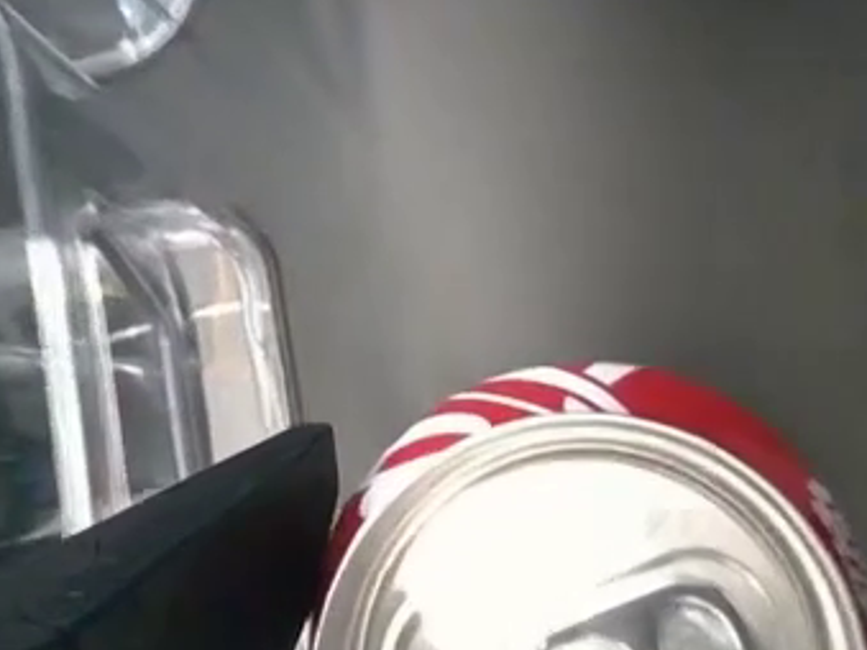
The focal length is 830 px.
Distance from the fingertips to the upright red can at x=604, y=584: 0.03m.
